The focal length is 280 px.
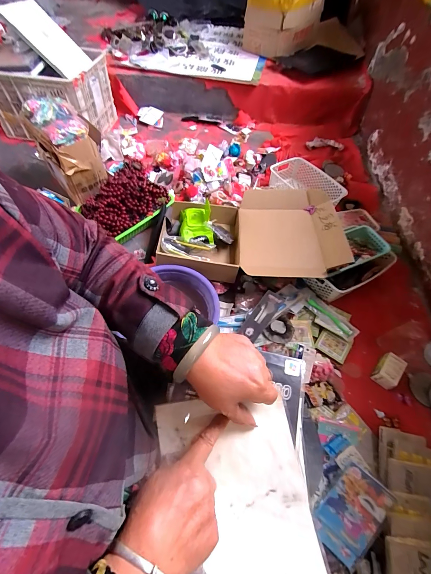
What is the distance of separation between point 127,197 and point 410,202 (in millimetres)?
1057

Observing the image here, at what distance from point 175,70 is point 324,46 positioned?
2.762 feet

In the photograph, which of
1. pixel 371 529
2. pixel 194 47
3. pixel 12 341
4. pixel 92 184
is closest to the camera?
pixel 12 341

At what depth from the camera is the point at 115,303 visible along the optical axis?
0.310m

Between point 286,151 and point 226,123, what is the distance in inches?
18.10

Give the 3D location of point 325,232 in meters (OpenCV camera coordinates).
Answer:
(0.371, -0.188, 0.975)

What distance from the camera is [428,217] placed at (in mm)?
1007

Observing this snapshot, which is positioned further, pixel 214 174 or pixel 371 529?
pixel 214 174

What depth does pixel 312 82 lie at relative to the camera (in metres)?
1.421

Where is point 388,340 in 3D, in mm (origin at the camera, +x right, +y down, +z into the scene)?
(538, 164, 913)

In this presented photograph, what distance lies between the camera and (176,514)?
0.252 meters

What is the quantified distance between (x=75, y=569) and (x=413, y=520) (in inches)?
26.83

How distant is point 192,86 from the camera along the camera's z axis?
1.484 meters

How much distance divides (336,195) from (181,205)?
65.9 centimetres

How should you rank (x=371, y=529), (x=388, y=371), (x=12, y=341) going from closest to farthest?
(x=12, y=341), (x=371, y=529), (x=388, y=371)

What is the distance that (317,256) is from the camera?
102.8 centimetres

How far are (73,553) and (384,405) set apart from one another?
0.827 m

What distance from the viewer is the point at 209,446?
12.36 inches

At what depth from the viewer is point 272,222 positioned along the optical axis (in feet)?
3.493

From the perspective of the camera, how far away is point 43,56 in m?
1.209

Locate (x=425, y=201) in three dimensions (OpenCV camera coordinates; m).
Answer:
(0.727, -0.301, 1.016)

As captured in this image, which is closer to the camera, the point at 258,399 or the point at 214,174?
the point at 258,399

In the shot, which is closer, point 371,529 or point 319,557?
point 319,557
